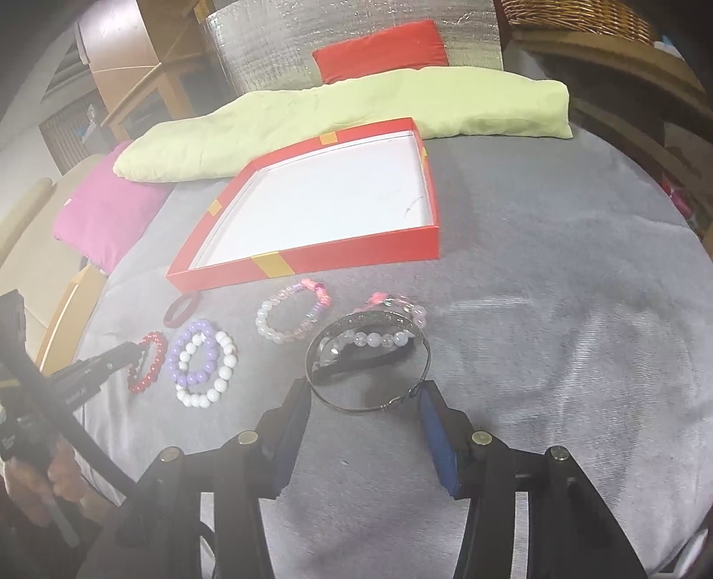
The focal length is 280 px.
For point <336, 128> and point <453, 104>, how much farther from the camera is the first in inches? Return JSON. {"answer_in": 2.0}
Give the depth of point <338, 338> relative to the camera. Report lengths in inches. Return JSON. {"answer_in": 6.1}
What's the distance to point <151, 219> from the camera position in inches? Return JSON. {"answer_in": 17.6}
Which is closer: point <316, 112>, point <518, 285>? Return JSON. {"answer": "point <518, 285>"}
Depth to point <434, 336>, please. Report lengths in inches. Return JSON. {"answer_in": 6.0}
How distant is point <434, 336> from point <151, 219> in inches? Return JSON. {"answer_in": 24.6}
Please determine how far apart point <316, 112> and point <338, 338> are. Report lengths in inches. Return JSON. {"answer_in": 15.5}
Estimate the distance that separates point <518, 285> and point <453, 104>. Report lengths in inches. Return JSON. {"answer_in": 12.5}
